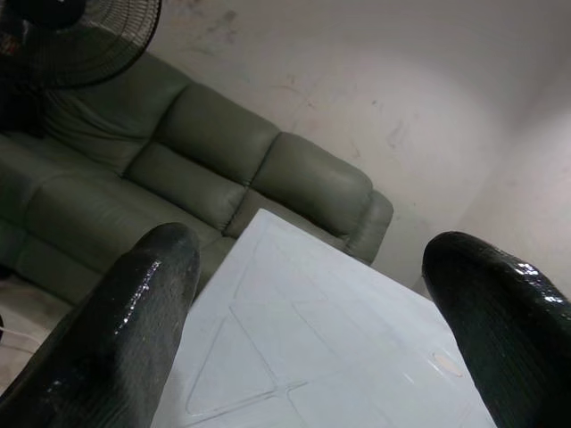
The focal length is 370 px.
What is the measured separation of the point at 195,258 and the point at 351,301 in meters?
0.53

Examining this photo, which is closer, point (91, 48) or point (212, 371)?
point (212, 371)

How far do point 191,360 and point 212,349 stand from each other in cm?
2.8

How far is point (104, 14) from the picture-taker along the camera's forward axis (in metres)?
0.76

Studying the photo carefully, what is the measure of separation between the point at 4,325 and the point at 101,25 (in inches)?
34.18

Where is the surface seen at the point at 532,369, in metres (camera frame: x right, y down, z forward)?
(0.042, 0.027, 0.063)

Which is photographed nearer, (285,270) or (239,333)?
(239,333)

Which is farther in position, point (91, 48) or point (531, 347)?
point (91, 48)

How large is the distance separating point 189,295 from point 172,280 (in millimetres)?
16

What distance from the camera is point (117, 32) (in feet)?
2.58

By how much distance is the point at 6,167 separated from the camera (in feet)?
3.44

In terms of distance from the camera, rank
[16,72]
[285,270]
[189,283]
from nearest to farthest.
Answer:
[189,283], [285,270], [16,72]

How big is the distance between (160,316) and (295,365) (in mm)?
292

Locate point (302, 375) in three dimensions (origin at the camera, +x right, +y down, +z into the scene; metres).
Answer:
(0.010, 0.147, 0.325)

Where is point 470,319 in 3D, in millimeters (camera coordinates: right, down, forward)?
(41, 24, 81)

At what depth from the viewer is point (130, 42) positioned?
80.8 cm

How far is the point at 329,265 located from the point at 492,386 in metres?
0.67

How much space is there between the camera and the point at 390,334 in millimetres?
551

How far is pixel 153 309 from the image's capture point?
6.8 centimetres

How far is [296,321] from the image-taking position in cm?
42.2

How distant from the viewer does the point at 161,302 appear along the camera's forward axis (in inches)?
2.82

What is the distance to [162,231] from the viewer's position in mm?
90

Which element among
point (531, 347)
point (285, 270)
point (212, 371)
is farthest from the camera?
point (285, 270)
